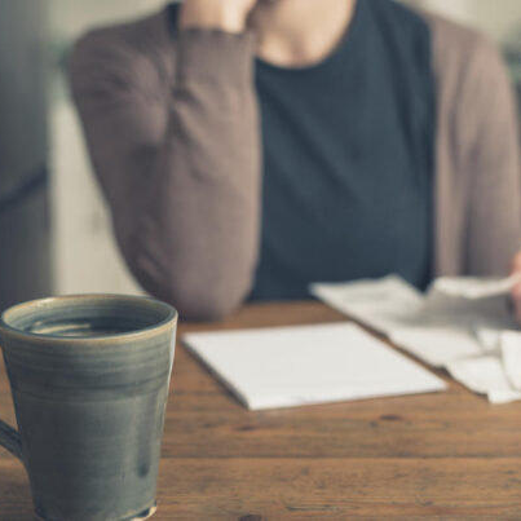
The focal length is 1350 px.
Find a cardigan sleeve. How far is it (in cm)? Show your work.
Pixel: (177, 162)
Edge pixels: (144, 35), (213, 317)
Apparent size = sqrt((213 - 144)^2 + (317 - 35)^2) = 290 px
True size ≈ 29.1 cm
Distance = focal length * true size / apparent size = 1350 * 29.1 / 290 = 135.5 cm
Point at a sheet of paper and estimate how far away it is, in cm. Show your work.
Pixel: (308, 366)
Edge pixels: (189, 348), (445, 384)
Apparent size = sqrt((445 - 189)^2 + (384 - 348)^2) = 259 px
True size ≈ 19.9 cm
Distance = focal length * true size / apparent size = 1350 * 19.9 / 259 = 103.7 cm
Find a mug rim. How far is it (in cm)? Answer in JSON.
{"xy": [97, 338], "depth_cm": 70.2}
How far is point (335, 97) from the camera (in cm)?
164.2
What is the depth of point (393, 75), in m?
1.674
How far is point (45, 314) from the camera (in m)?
0.753
